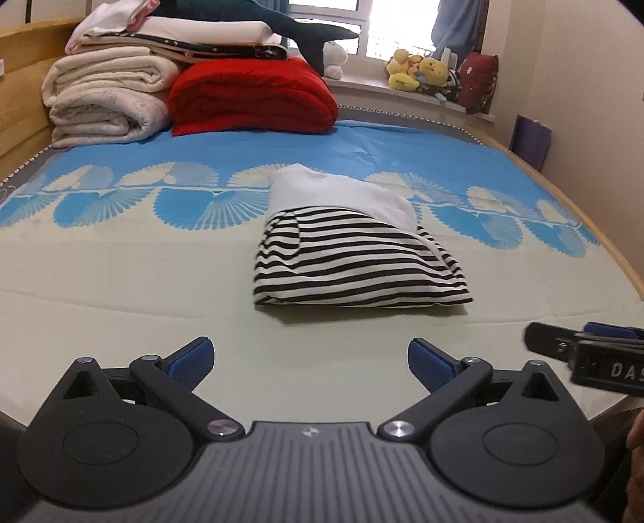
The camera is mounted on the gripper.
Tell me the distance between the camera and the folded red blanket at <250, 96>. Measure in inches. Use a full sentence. Measured from the camera, the folded red blanket at <250, 96> is 32.6 inches away.
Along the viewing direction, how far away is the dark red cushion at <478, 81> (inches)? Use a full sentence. The dark red cushion at <478, 81> sits 46.9 inches from the camera.
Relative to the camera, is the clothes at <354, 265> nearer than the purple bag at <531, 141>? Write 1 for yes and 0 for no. 1
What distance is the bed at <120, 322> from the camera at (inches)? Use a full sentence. The camera sees the bed at <120, 322> at a depth of 13.0 inches.
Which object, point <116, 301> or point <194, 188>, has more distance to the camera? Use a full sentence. Measured from the camera, the farther of point <116, 301> and point <194, 188> is point <194, 188>.
